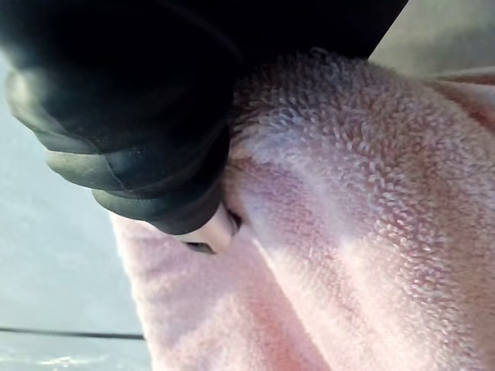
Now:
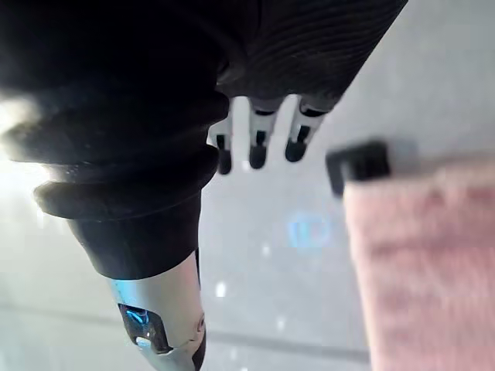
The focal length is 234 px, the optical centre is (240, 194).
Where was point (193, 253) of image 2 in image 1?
on the gripper
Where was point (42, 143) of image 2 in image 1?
moved
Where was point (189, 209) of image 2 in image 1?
on the gripper
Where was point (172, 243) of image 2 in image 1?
on the gripper
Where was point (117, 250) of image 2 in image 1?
on the gripper
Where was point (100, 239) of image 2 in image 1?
on the gripper
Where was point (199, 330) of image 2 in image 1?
moved
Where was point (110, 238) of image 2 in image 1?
on the gripper
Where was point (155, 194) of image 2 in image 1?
on the gripper
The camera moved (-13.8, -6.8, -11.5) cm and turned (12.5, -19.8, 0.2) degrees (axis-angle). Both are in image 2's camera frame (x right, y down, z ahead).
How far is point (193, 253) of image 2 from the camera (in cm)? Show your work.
Same point in image 1: it moves with the camera, so can't triangulate
Depth by eye ≈ 9.1 cm
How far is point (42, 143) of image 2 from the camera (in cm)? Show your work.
Same point in image 1: it moved, so can't triangulate
Depth by eye ≈ 5.1 cm
